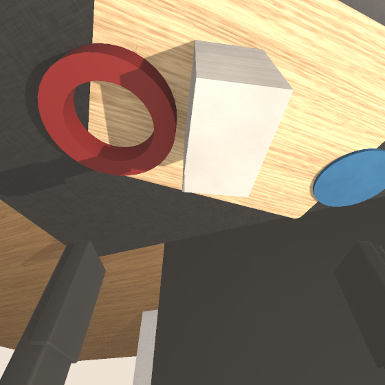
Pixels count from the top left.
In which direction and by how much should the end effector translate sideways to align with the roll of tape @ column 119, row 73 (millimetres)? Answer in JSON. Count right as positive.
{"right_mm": -68}
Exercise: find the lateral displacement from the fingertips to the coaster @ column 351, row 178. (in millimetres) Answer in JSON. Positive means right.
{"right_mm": 172}
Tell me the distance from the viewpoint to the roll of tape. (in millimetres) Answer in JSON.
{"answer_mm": 172}
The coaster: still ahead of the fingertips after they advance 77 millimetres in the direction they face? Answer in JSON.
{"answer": true}
